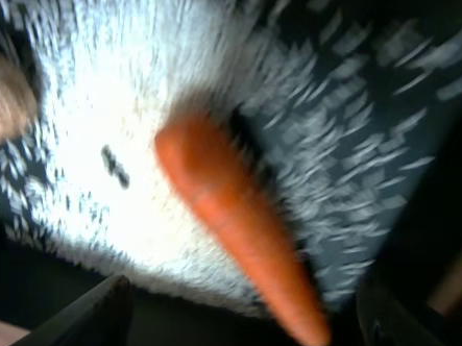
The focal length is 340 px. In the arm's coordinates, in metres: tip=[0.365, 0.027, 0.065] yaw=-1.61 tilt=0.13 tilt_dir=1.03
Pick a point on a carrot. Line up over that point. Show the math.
Carrot: at (202, 165)
Where the gripper would land: (259, 198)
Offset right in the image ≈ -0.023 m
Offset up in the image ≈ 0.018 m
Image right, in the arm's axes = (cos(yaw), sin(yaw)) = (cos(-1.61), sin(-1.61)) = (-0.039, -0.999)
Image up, in the arm's axes = (-sin(yaw), cos(yaw)) = (0.999, -0.039)
Move = offset right × image right + offset up × image up = -0.023 × (-0.039, -0.999) + 0.018 × (0.999, -0.039) = (0.019, 0.022) m
New position = tip + move = (0.365, 0.027) + (0.019, 0.022) = (0.384, 0.049) m
Distance to move = √(0.019² + 0.022²) = 0.029 m
Lined up before moving (within 0.02 m)? 0.029 ≥ 0.02, so no
